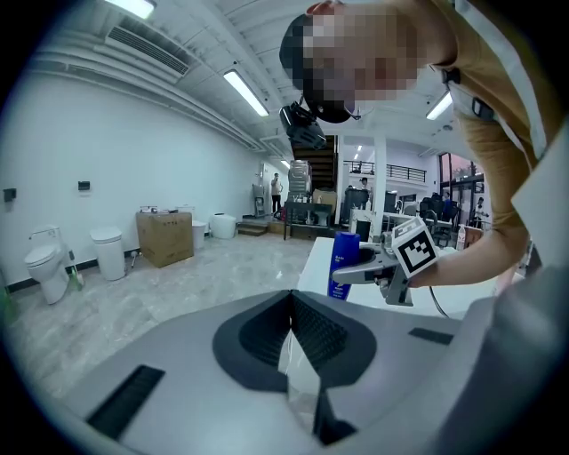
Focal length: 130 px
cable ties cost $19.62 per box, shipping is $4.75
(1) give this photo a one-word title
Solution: workshop
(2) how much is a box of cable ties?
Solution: a box of cable ties costs $19.62.
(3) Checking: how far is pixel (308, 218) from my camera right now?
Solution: 2.95m
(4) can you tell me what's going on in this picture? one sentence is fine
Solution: a person in a cap leans over a white table with a gripper device around a blue cylindrical container, in a big white room with toilets along the wall and other people in the background.
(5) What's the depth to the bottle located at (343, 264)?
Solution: 0.26m
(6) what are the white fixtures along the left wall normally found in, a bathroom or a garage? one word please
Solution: bathroom
